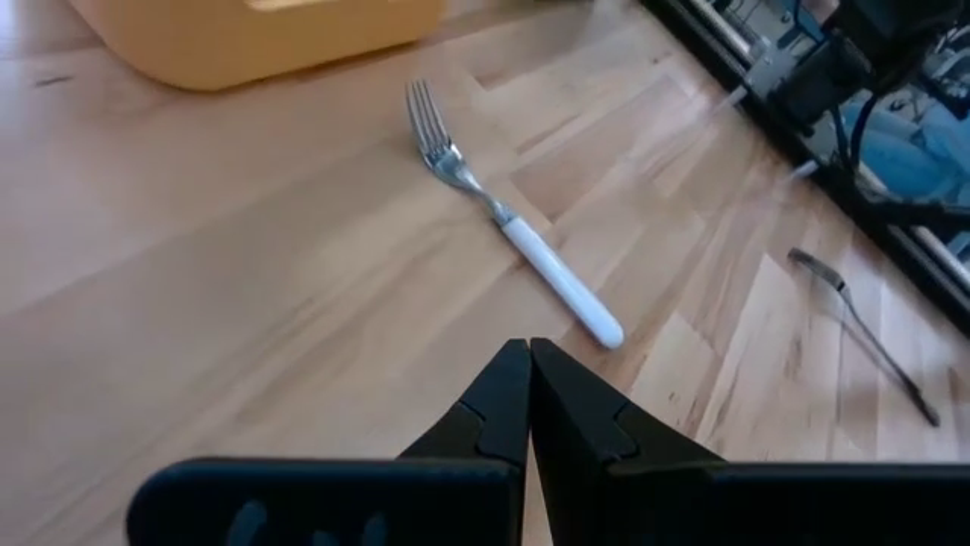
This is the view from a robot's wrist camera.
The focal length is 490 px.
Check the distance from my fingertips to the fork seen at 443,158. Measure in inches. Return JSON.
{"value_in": 6.9}

